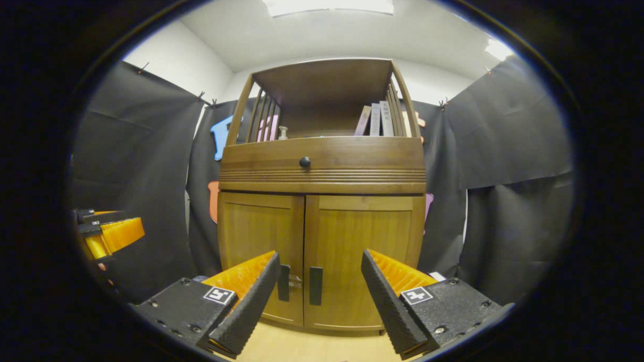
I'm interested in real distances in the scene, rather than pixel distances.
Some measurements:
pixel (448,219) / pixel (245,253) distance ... 117 cm
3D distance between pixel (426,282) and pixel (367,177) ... 30 cm
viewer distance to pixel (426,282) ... 7 cm
